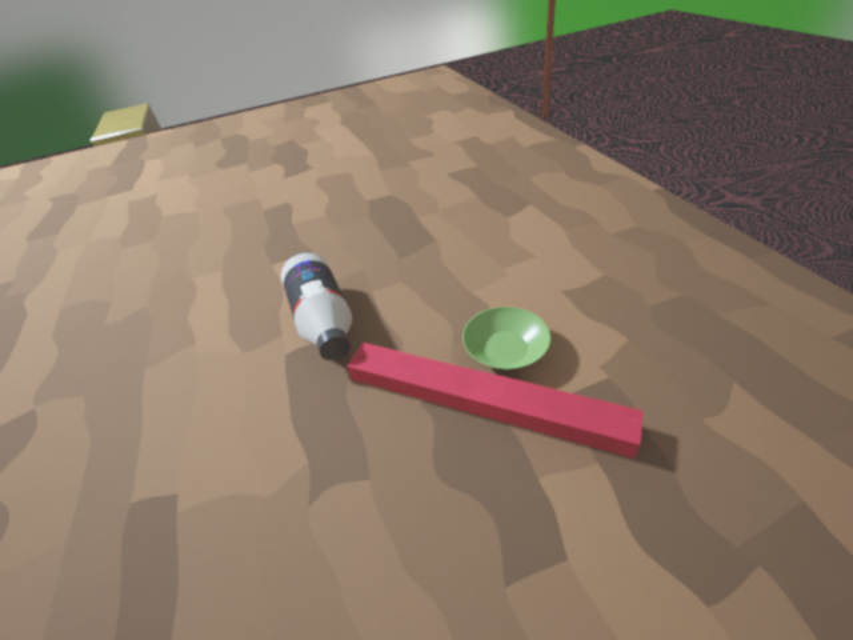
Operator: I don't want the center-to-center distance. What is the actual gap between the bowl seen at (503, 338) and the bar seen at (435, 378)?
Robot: 0.8 centimetres
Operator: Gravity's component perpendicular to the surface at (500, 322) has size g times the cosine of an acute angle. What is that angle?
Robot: 37°
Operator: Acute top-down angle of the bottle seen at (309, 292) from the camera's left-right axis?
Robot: 67°
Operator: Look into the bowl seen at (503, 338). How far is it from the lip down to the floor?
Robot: 1.6 centimetres
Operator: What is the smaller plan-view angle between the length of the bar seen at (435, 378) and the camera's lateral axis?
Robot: 23°
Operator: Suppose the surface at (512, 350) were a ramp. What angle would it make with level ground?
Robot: 0°
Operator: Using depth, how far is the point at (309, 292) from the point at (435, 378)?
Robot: 15.5 centimetres
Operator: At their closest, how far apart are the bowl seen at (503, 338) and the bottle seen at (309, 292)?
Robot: 10.7 centimetres
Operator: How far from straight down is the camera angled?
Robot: 47°
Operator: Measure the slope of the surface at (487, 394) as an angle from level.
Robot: 0°
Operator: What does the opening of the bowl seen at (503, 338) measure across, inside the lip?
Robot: 7.9 centimetres
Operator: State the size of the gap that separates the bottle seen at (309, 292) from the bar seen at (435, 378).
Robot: 0.7 centimetres
